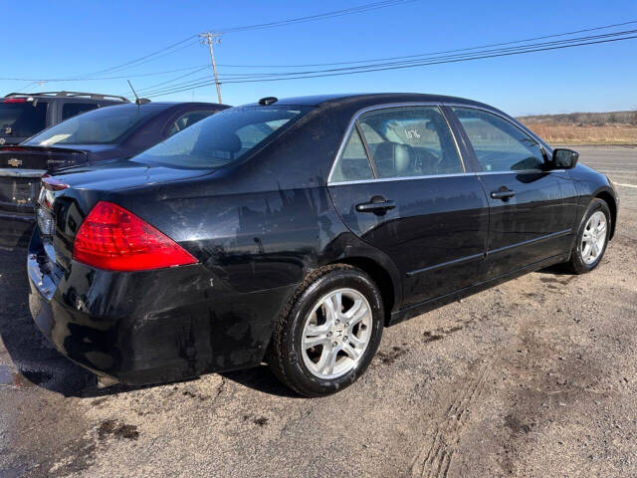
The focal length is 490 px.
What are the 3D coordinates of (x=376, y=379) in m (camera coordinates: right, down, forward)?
(0.34, 0.82, 2.83)

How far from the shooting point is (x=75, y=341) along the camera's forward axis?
216cm

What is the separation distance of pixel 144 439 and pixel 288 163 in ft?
4.90

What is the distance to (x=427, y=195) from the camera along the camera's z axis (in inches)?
117

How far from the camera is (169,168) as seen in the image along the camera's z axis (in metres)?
2.60

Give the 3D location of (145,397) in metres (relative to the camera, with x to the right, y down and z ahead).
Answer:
(-0.94, 0.87, 2.68)

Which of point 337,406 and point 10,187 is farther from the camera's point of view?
point 10,187

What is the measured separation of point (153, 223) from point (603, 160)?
1901 centimetres

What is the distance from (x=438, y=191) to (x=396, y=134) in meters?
0.45

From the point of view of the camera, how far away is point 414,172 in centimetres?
303

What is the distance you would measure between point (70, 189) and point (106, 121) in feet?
9.27

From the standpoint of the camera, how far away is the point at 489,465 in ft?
6.94

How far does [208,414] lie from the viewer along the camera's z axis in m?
2.52

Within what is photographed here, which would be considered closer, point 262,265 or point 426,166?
point 262,265

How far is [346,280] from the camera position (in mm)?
2598

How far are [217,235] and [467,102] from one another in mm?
2359

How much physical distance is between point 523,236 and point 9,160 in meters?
4.10

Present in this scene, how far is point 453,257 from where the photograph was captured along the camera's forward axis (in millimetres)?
3168

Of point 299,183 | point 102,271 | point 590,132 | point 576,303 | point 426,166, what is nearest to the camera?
point 102,271

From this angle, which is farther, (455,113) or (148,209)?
(455,113)

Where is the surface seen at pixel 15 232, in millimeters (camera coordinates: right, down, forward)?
(-2400, -51, 3875)

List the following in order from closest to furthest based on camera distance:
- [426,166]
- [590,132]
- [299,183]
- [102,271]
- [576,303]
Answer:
1. [102,271]
2. [299,183]
3. [426,166]
4. [576,303]
5. [590,132]

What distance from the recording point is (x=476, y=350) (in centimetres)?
320
